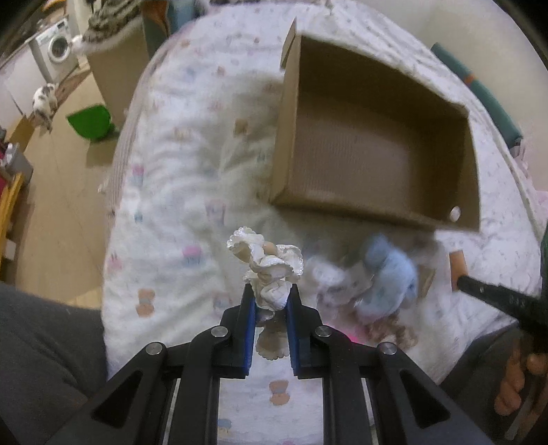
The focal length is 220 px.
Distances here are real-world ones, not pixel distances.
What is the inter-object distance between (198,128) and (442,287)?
0.41 meters

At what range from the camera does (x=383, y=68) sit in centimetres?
18.7

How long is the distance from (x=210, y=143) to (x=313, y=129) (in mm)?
137

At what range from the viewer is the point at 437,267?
243 millimetres

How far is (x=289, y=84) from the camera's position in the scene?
7.31 inches

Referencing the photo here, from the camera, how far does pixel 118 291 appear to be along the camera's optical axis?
16.8 cm

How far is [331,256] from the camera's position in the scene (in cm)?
23.2

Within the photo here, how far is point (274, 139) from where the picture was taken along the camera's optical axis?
0.914 feet

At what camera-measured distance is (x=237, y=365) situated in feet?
0.20

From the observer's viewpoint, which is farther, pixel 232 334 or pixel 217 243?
pixel 217 243

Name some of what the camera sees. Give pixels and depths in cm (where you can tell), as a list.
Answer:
- cat [44,100]
- white frilly scrunchie [268,267]: 9.7 cm
- light blue plush toy [390,281]: 16.8 cm
- green bin [91,121]

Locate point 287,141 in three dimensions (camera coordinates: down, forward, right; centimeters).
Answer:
(-6.9, 17.5, 1.1)

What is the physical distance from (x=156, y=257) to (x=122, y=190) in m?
0.11

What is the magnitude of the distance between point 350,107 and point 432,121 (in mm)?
147

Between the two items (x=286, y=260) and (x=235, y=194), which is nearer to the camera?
(x=286, y=260)

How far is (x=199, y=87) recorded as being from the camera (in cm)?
28.2

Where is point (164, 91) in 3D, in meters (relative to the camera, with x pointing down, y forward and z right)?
(-0.202, 0.253, -0.164)

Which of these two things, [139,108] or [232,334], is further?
[139,108]
